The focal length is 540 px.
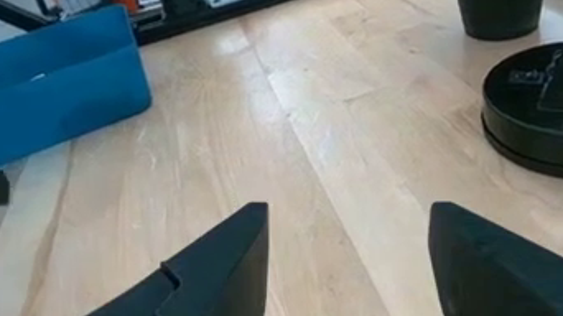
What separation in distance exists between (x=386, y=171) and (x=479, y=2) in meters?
0.20

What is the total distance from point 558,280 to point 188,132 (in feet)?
1.34

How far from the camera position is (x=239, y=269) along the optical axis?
0.08m

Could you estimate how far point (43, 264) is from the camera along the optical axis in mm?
356

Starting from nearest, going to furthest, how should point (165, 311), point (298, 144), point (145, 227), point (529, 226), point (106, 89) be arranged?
point (165, 311) < point (529, 226) < point (145, 227) < point (298, 144) < point (106, 89)

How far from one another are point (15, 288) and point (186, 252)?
1.018 feet

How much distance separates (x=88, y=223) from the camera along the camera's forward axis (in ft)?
1.26

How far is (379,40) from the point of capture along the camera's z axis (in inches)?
20.43

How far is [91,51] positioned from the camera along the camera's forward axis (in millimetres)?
609

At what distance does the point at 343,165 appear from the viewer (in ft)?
1.20

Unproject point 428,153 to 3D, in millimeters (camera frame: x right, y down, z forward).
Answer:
(98, -3, 351)

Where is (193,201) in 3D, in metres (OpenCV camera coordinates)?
(-0.060, 0.030, 0.372)

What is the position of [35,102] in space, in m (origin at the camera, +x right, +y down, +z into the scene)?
(-0.216, -0.049, 0.470)

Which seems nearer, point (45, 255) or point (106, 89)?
point (45, 255)

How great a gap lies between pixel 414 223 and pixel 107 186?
0.24 metres

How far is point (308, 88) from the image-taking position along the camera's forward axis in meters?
0.47

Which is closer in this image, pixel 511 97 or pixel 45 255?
pixel 511 97

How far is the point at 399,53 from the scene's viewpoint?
48.7 cm

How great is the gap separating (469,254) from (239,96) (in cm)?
41.9

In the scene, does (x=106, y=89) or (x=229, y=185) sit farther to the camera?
(x=106, y=89)

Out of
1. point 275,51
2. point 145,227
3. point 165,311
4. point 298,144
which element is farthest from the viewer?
point 275,51

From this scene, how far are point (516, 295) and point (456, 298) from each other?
2.1 cm

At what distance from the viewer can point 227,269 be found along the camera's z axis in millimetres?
75
